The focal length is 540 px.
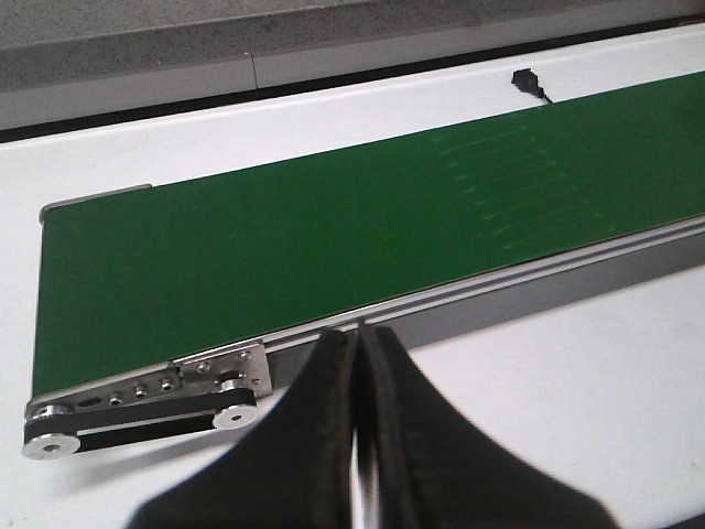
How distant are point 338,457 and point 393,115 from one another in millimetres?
525

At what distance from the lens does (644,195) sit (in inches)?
15.61

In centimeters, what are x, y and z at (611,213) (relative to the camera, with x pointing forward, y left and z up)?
(38.7, -18.4, 1.9)

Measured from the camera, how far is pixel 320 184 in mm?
409

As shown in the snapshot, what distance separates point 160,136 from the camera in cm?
55.1

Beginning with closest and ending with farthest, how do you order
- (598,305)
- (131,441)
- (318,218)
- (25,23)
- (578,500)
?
(578,500), (131,441), (318,218), (598,305), (25,23)

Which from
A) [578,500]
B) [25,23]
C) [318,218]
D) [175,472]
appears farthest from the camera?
[25,23]

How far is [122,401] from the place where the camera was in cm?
31.1

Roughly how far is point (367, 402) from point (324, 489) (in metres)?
0.040

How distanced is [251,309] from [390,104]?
32.8cm

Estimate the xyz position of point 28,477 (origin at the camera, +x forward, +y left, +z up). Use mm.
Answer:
(338, 202, -148)

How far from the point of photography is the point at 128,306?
13.32 inches

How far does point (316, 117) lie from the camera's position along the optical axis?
0.571 m

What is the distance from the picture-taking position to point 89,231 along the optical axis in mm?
378

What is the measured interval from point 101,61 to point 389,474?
54.5cm

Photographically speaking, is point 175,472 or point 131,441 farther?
point 175,472

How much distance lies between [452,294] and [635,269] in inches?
6.68

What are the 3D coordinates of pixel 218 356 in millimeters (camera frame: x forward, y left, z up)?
(319, 79, -69)

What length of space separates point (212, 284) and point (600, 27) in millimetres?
587

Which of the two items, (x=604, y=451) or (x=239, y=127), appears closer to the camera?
(x=604, y=451)

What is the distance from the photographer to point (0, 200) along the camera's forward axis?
1.618 feet

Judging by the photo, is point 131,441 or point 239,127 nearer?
point 131,441

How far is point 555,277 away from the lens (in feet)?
1.274
